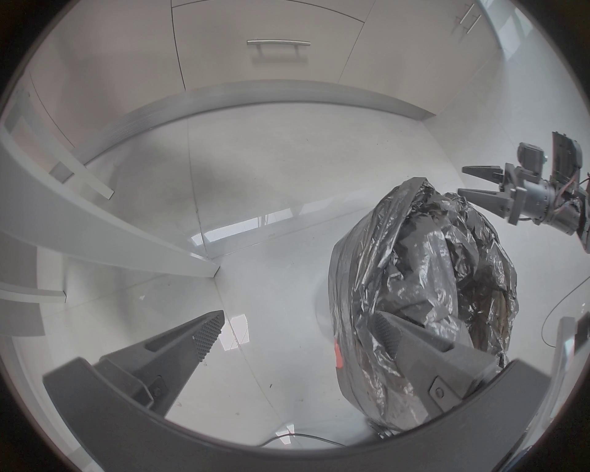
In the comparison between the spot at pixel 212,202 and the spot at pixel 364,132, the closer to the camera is the spot at pixel 212,202.
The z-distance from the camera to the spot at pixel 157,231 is 27.3 cm.
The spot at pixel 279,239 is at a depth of 32.4 cm.
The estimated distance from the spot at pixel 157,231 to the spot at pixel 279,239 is 26.5 cm.
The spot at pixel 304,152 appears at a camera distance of 40.5 cm.
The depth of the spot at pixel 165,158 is 31.9 cm.
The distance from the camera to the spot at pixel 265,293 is 28.9 cm.
